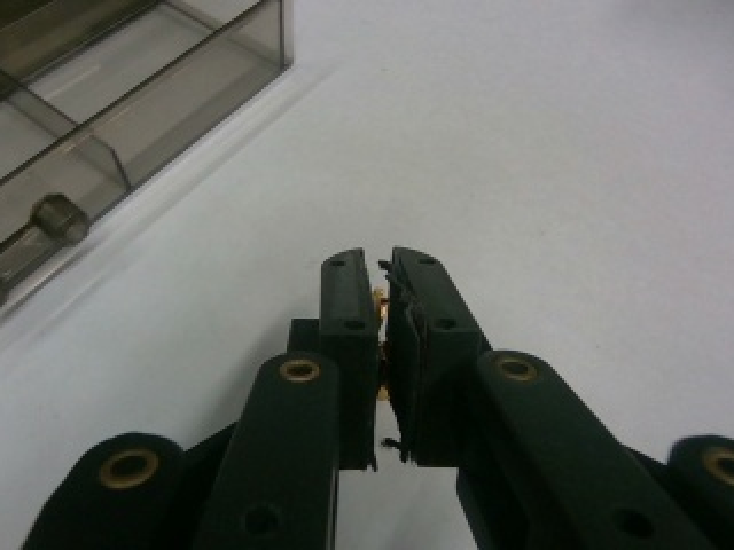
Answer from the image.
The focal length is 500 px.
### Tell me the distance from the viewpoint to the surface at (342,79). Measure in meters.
About 0.18 m from the camera.

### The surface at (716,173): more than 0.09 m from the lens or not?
Yes.

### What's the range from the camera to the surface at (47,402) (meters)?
The depth is 0.11 m.

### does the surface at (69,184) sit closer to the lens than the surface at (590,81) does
Yes.

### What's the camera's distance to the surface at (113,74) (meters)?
It's about 0.17 m away.

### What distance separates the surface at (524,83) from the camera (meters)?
Around 0.19 m.

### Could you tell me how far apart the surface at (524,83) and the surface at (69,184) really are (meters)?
It comes to 0.16 m.

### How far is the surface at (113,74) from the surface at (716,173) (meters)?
About 0.21 m apart.

